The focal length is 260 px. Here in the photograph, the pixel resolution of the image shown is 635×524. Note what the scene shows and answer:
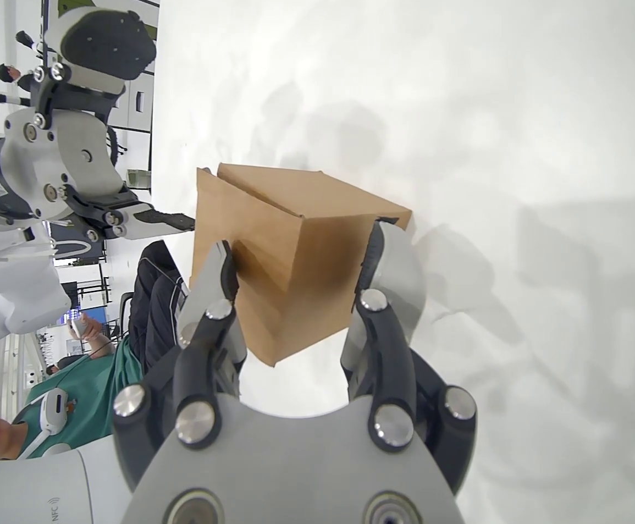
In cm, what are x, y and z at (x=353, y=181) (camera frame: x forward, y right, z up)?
(18.2, 2.3, 5.6)

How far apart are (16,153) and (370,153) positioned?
0.893ft

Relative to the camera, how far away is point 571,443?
116 mm

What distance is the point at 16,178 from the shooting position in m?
0.18

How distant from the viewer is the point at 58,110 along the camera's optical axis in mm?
173

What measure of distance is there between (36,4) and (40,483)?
20.793 feet

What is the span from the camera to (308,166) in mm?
212

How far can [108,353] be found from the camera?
94.5cm

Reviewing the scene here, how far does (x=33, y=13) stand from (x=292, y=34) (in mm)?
6210

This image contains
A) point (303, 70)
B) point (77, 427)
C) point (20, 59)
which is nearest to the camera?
point (303, 70)

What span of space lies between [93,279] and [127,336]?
388.4 cm

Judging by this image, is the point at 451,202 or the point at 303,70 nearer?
the point at 451,202

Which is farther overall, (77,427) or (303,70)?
(77,427)

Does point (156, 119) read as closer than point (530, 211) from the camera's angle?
No

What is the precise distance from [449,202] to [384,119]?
2.56 inches

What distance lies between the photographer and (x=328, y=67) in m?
0.18

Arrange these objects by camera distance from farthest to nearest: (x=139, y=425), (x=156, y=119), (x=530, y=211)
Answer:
1. (x=156, y=119)
2. (x=530, y=211)
3. (x=139, y=425)

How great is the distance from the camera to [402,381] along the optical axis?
7.1cm

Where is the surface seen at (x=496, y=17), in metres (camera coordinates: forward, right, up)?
(0.107, 0.081, 0.109)

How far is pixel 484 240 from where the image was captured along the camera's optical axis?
0.13m

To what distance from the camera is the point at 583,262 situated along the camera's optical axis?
10.5 centimetres

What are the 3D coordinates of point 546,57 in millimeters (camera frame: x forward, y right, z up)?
(99, 94, 83)

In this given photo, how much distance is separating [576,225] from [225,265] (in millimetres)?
144
